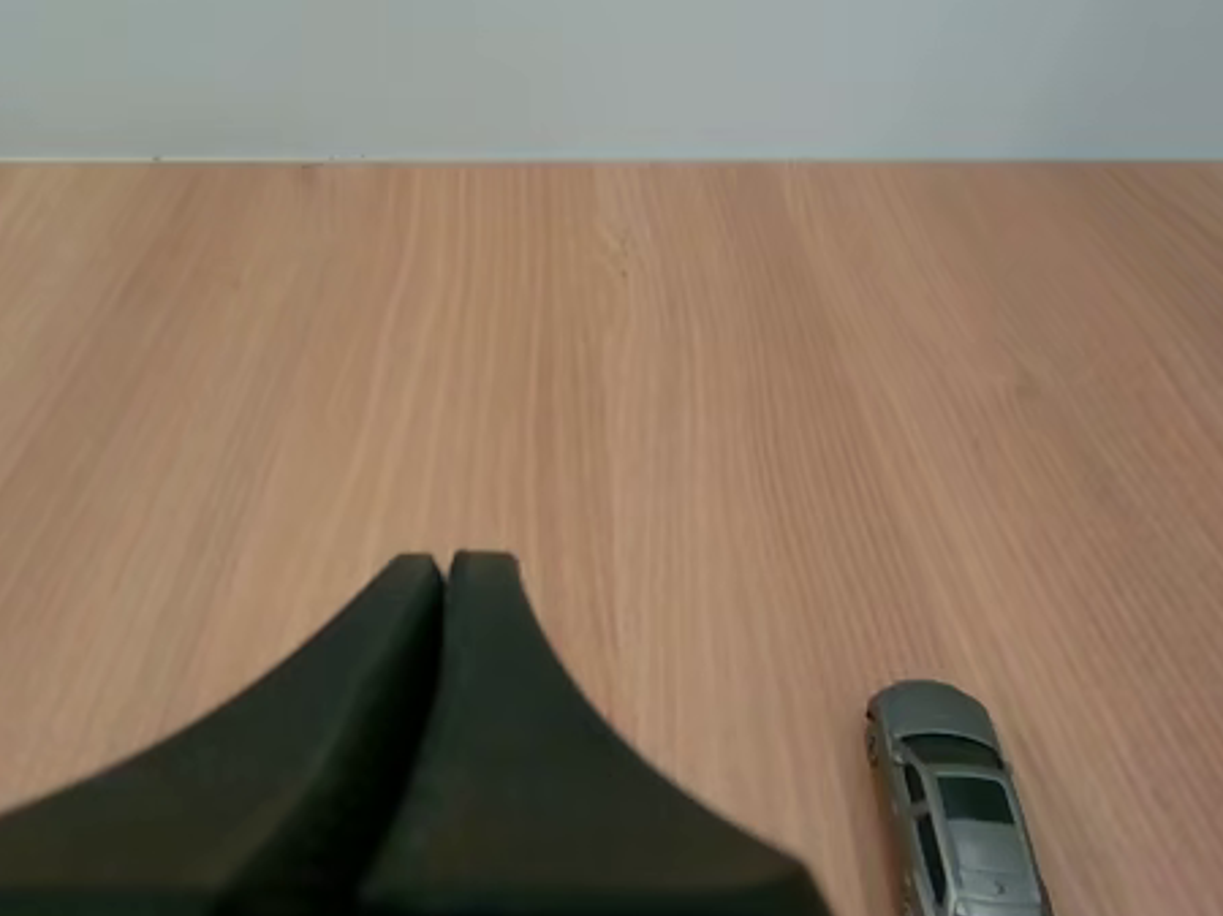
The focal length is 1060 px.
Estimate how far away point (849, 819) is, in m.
0.230
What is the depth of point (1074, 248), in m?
0.431
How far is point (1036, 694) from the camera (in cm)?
25.7
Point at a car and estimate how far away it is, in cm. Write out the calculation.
Position in the image: (971, 871)
Endpoints: (893, 832), (1019, 809)
Apparent span = √((1019 - 893)² + (832 - 809)²) = 128 px
True span ≈ 2.5 cm
Depth = focal length · true span / apparent span = 1060 · 2.5 / 128 = 20.7 cm
